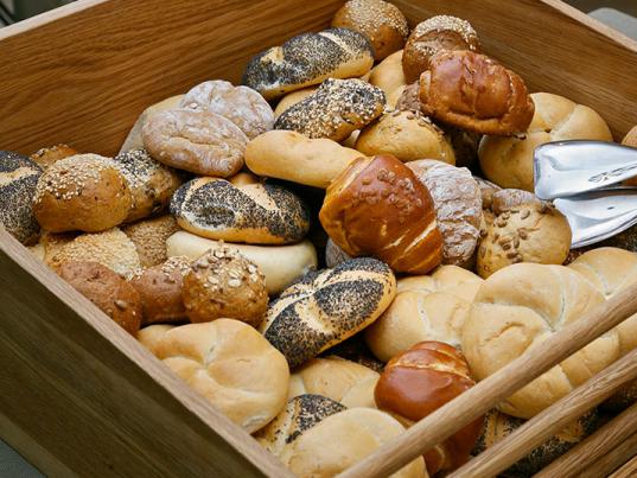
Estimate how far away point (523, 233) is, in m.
1.309
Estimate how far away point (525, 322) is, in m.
1.208
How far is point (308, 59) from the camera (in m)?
1.456
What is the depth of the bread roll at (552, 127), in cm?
141.7
